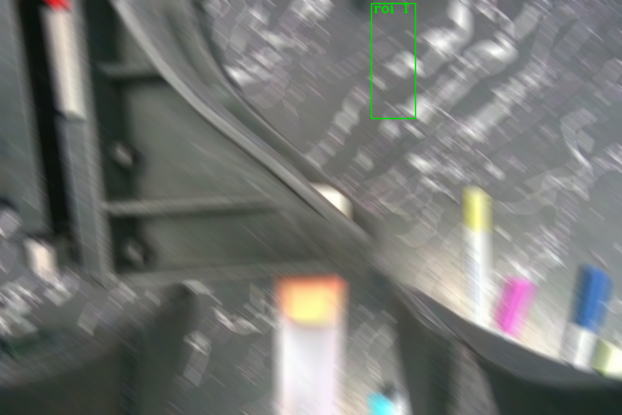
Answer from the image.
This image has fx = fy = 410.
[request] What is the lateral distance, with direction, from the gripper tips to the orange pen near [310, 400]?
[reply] 0.006 meters right.
